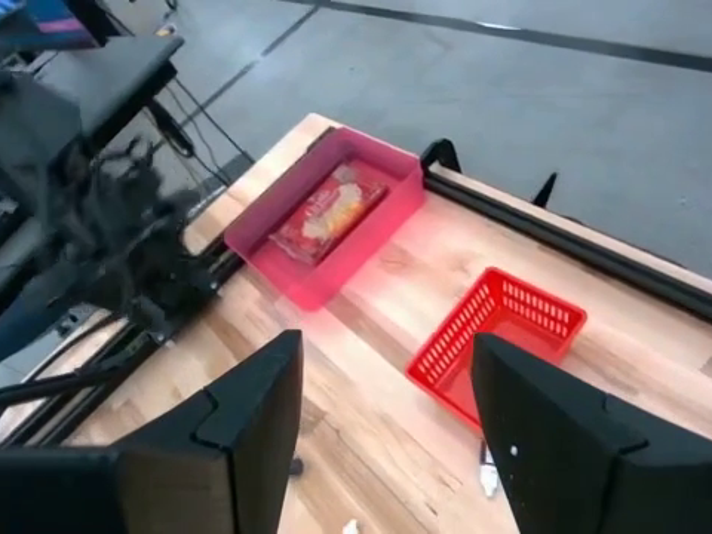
Of the point at (321, 404) and the wrapped food packet seen at (330, 212), which lies nearer to the camera? Reply in plain English.
Looks like the point at (321, 404).
How far from the camera would you say the point at (177, 380) is? (in inches) Reply in plain English.
That's 26.4 in.
hey which is further back, the point at (266, 83) or the point at (683, 284)
Reply in plain English.
The point at (266, 83) is deeper.
What's the range from the camera to the point at (660, 270)? (in inches) Reply in plain English.
Somewhere near 19.8 in.
The wrapped food packet seen at (330, 212) and the point at (246, 68): distance? (in inches) Reply in plain English.
110.4 in or so.
What's the distance from my viewpoint to the point at (171, 140)? (in inches) Reply in plain English.
It's about 64.3 in away.
